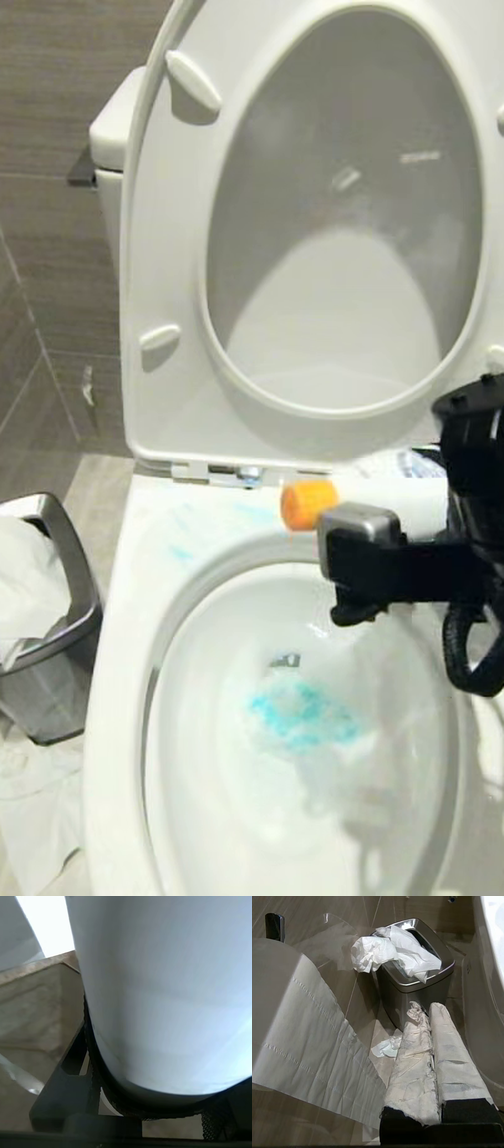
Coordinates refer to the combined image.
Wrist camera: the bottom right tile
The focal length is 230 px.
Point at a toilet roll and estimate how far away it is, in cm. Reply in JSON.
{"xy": [252, 1011], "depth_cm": 13.2}
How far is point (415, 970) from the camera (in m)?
0.528
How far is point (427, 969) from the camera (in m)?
0.526
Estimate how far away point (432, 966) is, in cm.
52.8
